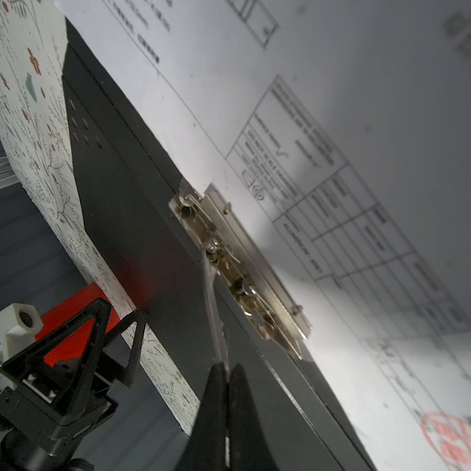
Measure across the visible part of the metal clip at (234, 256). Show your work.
Physical size ~ 9.4 cm
Opposite edges: (182, 181), (306, 359)
Size in the image = sqrt((306 - 182)**2 + (359 - 181)**2) = 217 px
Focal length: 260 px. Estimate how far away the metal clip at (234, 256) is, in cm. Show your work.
Distance = focal length * physical size / size in the image = 260 * 9.4 / 217 = 11.3 cm
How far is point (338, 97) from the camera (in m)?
0.060
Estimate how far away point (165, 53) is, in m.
0.091
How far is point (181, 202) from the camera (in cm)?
12.4
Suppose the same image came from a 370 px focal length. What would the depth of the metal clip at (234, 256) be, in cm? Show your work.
Distance = focal length * physical size / size in the image = 370 * 9.4 / 217 = 16.0 cm
